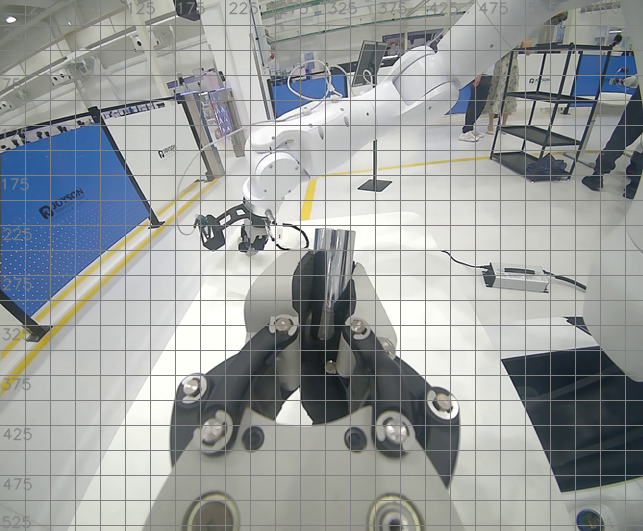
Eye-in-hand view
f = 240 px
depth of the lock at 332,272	10 centimetres
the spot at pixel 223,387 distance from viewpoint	7 centimetres
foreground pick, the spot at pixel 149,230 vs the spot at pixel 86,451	the spot at pixel 86,451
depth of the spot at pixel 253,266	61 centimetres
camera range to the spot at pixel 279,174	38 centimetres
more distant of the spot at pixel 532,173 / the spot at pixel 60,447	the spot at pixel 532,173
